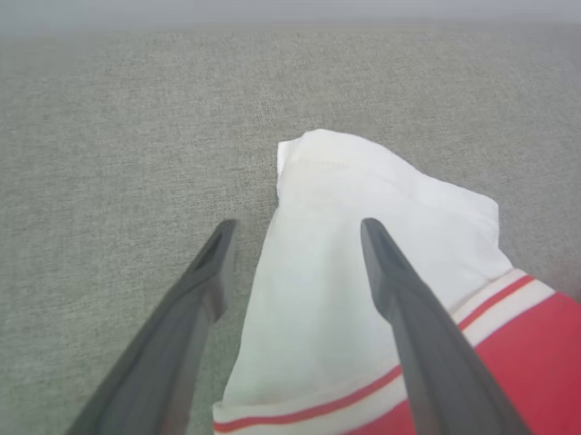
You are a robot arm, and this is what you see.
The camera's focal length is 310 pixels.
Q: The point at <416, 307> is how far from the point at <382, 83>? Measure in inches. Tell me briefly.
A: 7.4 in
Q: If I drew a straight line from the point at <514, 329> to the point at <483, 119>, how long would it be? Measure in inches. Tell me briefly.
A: Roughly 5.6 in in a straight line.
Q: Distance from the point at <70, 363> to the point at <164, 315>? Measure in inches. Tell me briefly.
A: Roughly 3.9 in in a straight line.
